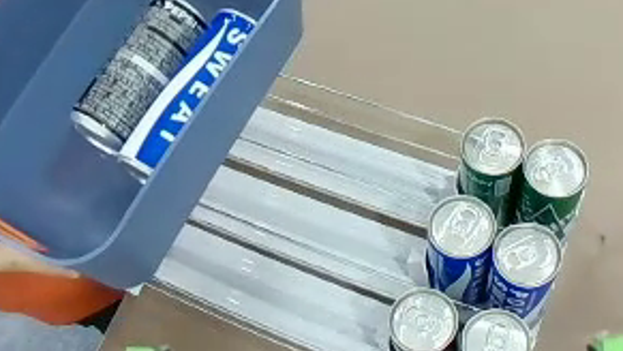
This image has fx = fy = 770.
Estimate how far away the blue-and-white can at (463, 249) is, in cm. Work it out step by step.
Real size ≈ 4.8 cm
Edge pixels: (428, 245), (492, 253)
Size in the image = √((492 − 428)² + (253 − 245)²) = 64 px
Depth = focal length × real size ÷ size in the image = 770 × 4.8 ÷ 64 = 57.8 cm
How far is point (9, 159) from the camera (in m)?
0.543
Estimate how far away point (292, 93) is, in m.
0.813
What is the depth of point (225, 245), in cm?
72.1
